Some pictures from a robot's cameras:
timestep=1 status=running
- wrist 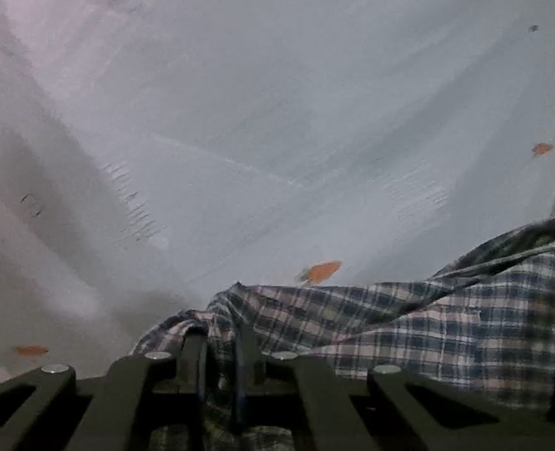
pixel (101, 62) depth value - 54.5 cm
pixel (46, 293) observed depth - 57.5 cm
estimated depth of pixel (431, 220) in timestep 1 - 79.3 cm
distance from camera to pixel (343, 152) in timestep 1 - 71.3 cm
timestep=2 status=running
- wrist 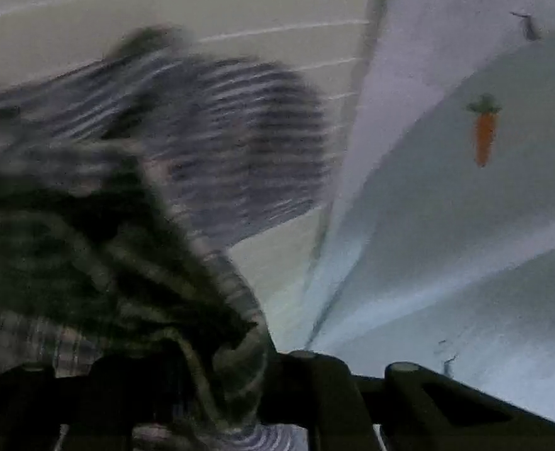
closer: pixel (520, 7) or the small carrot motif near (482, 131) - pixel (520, 7)
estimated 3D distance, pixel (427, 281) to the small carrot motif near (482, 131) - 16.9 cm
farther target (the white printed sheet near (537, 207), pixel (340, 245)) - pixel (340, 245)
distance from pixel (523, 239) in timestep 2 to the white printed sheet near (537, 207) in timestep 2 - 3.4 cm
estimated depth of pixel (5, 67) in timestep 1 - 48.9 cm
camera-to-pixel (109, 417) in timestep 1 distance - 7.2 cm
